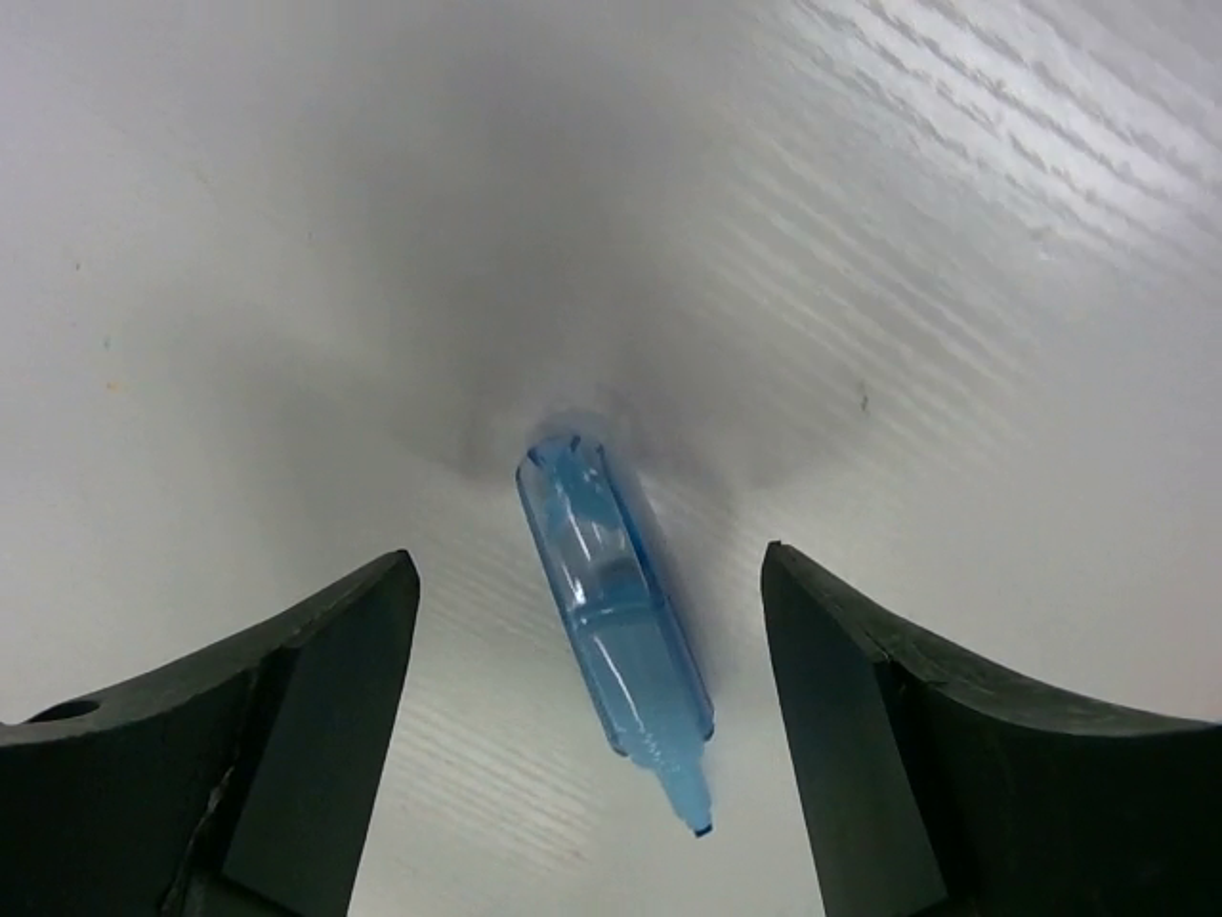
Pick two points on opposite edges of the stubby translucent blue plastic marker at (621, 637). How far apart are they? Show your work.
Physical span ≈ 2.4 cm
Endpoints: (575, 653), (676, 618)
Span in pixels = √((676 - 575)² + (653 - 618)²) = 107 px
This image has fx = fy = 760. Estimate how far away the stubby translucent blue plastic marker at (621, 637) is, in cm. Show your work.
Depth = focal length × physical span / span in pixels = 760 × 2.4 / 107 = 17.0 cm
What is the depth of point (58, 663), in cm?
21.7
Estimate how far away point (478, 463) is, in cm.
16.9
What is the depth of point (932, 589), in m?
0.167
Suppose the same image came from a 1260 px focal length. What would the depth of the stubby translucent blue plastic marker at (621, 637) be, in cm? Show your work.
Depth = focal length × physical span / span in pixels = 1260 × 2.4 / 107 = 28.3 cm
